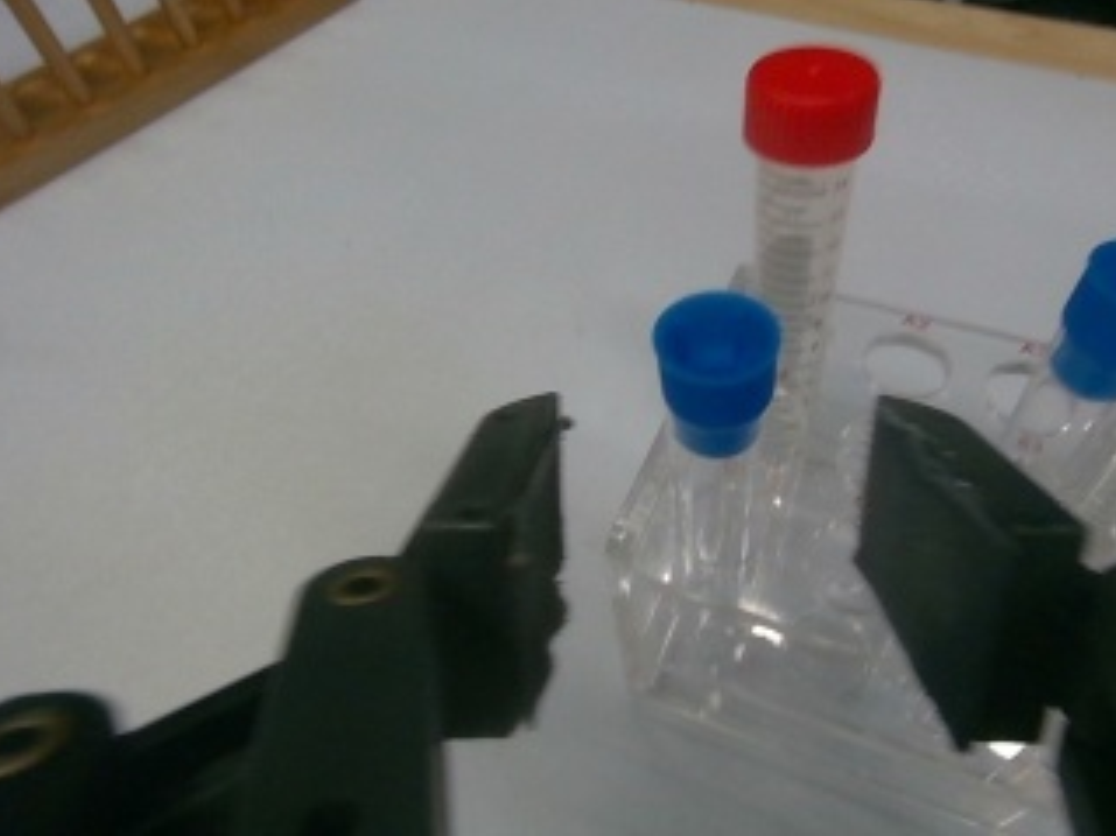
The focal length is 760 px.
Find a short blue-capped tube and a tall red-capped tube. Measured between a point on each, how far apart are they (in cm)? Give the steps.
Short blue-capped tube: at (715, 372), depth: about 9.5 cm
Tall red-capped tube: at (809, 155), depth: about 11.8 cm
Difference across the image: about 3.9 cm
Depth difference = 11.8 - 9.5 = 2.3 cm
Total distance = sqrt(difference across the image^2 + depth difference^2) = sqrt(3.9^2 + 2.3^2) = 4.5 cm
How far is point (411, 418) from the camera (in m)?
0.241
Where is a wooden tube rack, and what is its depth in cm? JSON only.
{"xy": [92, 103], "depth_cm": 34.7}
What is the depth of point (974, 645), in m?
0.075
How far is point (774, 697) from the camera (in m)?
0.168
